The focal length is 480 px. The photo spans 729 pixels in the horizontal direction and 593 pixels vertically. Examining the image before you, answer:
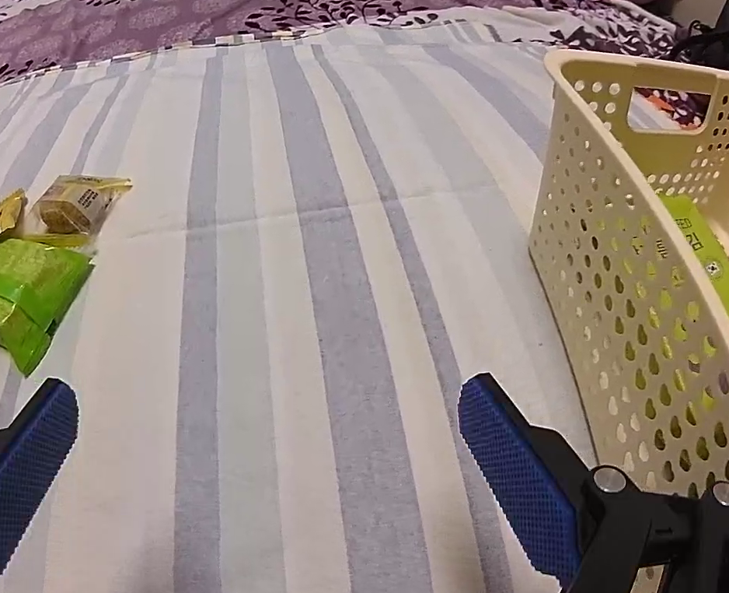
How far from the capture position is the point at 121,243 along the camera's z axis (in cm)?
25.0

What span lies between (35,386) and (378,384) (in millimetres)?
164

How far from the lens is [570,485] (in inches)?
2.97

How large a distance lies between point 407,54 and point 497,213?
258mm

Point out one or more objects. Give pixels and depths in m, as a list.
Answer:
- cream basket (650, 354): 0.141 m

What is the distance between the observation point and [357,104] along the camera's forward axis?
1.144ft

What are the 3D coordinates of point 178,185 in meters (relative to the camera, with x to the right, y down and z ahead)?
(-0.118, -0.070, 0.283)

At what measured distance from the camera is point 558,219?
0.205 meters

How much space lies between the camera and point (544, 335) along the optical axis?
21.9cm

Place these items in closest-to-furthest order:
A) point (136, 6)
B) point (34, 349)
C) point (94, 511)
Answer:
point (94, 511)
point (34, 349)
point (136, 6)

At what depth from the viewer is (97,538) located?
15.1 cm

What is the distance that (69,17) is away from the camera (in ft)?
2.282

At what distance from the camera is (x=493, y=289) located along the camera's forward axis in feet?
0.771

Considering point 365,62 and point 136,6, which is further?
point 136,6

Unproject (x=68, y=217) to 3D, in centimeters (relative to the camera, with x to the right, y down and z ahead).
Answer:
(-17.3, -4.4, 24.0)

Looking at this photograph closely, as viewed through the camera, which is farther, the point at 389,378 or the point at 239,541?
the point at 389,378

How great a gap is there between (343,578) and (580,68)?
0.229 metres

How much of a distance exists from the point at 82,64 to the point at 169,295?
573mm
